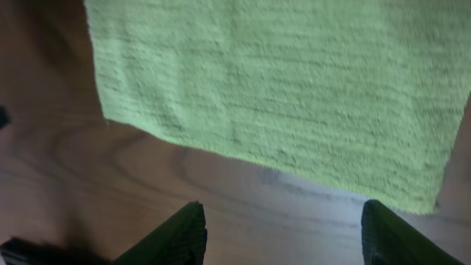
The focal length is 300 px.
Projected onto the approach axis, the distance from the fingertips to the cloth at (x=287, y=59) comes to 119mm.
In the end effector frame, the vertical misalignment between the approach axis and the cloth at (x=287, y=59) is 23mm up.
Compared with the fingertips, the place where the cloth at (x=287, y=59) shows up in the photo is higher.
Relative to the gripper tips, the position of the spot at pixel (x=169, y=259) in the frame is lower.
